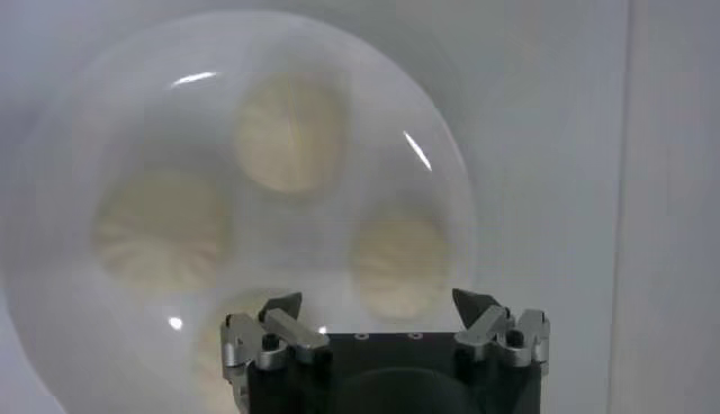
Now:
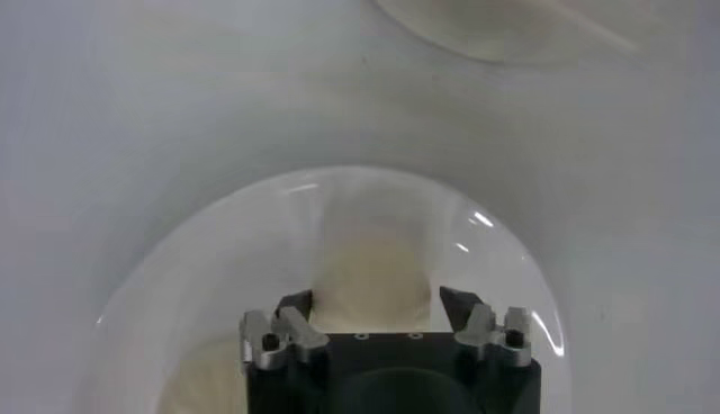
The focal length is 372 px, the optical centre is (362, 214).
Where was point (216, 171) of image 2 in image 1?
[138, 23]
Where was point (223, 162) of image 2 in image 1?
[144, 15]
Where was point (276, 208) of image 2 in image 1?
[195, 47]
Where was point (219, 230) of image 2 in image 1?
[142, 63]
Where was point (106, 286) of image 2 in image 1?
[32, 124]
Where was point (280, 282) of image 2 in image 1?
[205, 123]
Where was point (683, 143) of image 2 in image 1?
[557, 25]
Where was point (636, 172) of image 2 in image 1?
[520, 47]
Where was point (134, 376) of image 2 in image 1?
[65, 202]
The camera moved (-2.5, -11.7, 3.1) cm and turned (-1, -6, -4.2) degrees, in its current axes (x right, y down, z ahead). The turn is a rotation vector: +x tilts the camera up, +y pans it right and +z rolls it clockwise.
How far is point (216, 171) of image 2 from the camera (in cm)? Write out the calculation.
In image 1: (138, 23)
Lens distortion: small
With the camera's turn undone = (138, 23) rotated by (1, 6, 4.2) degrees = (200, 11)
Disparity in y = 11 - 171 = -160 px
Pixels from centre = 11 - 214 = -203 px
Depth = (focal length × move down - pixels from centre × move ahead) / disparity = (372 × (-11.7) - (-203) × 3.1) / (-160) = (-4352.4 - (-629.3)) / (-160) = -3723.1 / (-160) = 23.3 cm
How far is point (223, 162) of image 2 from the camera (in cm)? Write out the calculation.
In image 1: (144, 15)
Lens distortion: small
With the camera's turn undone = (144, 15) rotated by (1, 6, 4.2) degrees = (206, 4)
Disparity in y = 4 - 162 = -158 px
Pixels from centre = 4 - 214 = -210 px
Depth = (focal length × move down - pixels from centre × move ahead) / disparity = (372 × (-11.7) - (-210) × 3.1) / (-158) = (-4352.4 - (-651)) / (-158) = -3701.4 / (-158) = 23.4 cm
